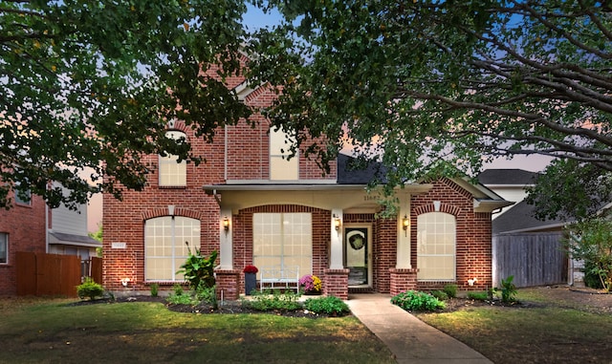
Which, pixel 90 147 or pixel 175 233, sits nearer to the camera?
pixel 90 147

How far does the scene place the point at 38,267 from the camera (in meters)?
18.3

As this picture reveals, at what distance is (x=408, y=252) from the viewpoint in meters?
13.2

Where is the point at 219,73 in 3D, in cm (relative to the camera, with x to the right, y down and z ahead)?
(-133, -167, 688)

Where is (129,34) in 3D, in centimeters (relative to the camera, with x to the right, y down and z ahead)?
(-293, -245, 745)

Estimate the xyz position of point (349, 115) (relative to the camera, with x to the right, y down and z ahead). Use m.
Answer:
(0.73, -1.13, 7.56)

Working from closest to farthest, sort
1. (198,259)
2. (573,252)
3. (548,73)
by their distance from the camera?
1. (548,73)
2. (198,259)
3. (573,252)

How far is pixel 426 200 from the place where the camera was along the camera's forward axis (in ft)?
47.0

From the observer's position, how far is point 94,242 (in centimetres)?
2662

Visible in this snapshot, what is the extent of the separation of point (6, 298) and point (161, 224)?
7253 mm

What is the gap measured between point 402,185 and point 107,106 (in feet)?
19.6

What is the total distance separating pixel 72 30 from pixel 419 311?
9.40 metres

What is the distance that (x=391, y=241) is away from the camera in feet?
46.8

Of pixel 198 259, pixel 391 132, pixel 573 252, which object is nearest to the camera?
pixel 391 132

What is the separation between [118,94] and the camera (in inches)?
314

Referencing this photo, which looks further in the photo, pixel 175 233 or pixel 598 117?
pixel 175 233

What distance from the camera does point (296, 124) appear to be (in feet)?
26.0

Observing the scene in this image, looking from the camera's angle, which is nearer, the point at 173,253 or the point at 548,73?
the point at 548,73

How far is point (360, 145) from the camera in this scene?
943cm

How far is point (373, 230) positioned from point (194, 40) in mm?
10273

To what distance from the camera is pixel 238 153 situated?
44.5 ft

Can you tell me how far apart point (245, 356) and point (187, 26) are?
16.3ft

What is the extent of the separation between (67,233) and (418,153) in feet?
68.0
